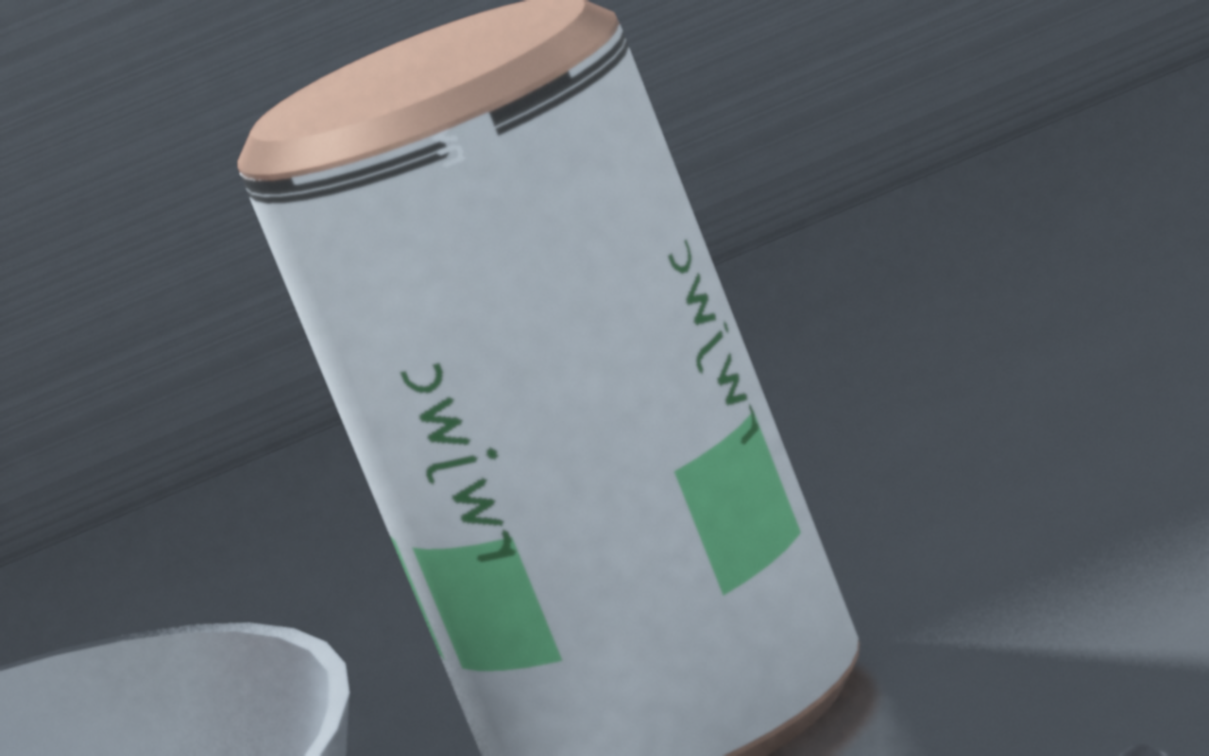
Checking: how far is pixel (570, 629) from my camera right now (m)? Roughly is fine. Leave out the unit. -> 0.70
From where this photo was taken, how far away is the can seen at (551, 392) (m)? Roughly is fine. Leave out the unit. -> 0.69
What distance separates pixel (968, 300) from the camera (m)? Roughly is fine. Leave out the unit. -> 0.92
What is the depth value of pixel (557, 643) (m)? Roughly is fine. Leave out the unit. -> 0.71
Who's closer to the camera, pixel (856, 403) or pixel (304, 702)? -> pixel (304, 702)
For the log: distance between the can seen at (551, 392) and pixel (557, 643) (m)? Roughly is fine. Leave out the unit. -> 0.04
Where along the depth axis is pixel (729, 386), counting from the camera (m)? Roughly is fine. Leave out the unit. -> 0.71
